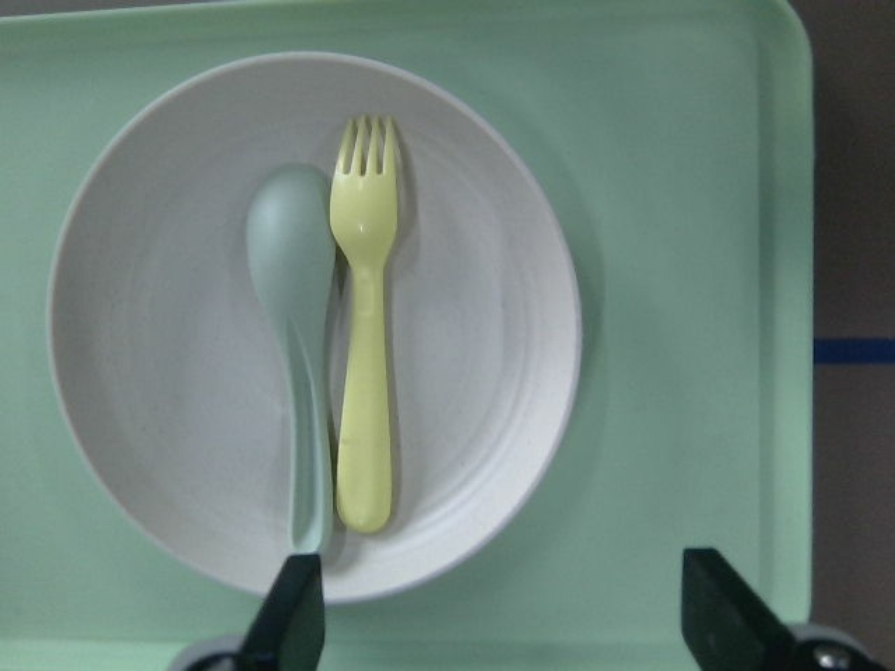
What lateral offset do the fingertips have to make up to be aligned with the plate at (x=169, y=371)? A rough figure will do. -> left by 13 cm
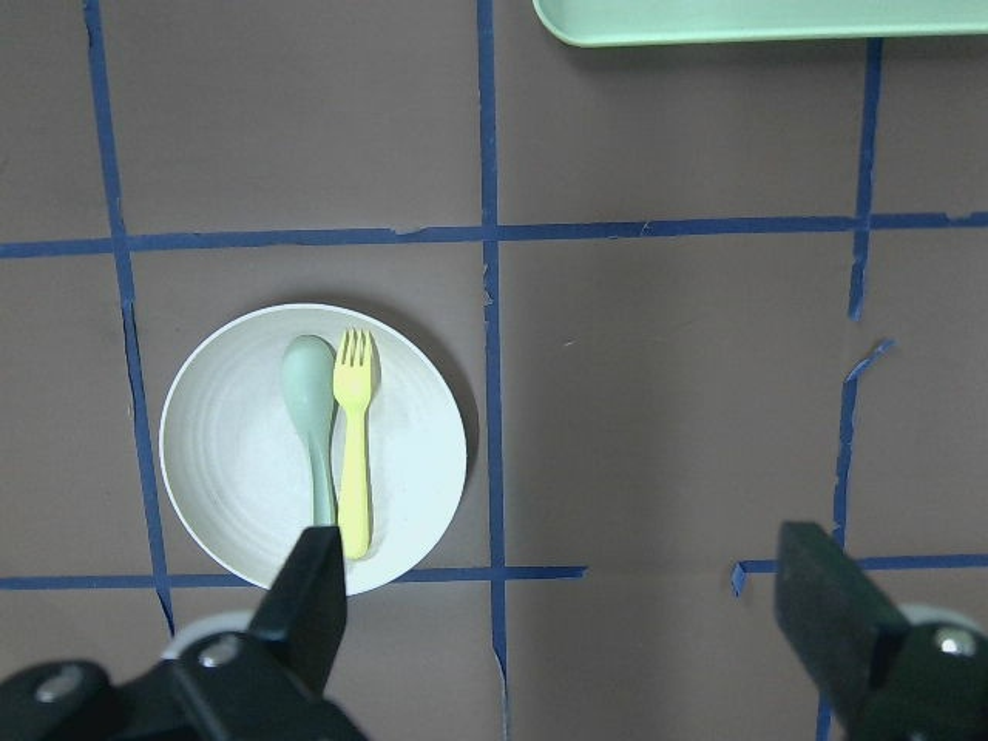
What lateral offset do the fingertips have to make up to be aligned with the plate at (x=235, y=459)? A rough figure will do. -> left by 20 cm
